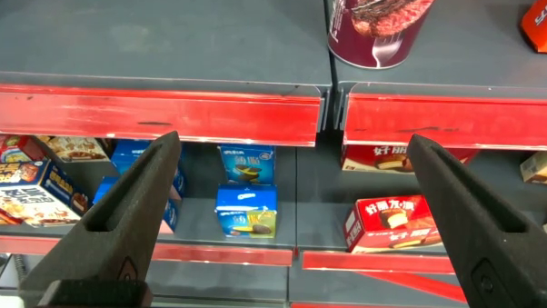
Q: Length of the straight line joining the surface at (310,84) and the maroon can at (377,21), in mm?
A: 59 millimetres
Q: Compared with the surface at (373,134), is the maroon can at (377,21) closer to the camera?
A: Yes
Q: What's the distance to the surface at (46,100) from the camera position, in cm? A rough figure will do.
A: 22 centimetres
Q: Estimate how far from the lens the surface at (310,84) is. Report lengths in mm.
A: 212 millimetres
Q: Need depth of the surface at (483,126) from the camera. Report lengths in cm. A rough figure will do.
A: 21 centimetres
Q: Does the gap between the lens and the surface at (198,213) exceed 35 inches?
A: No
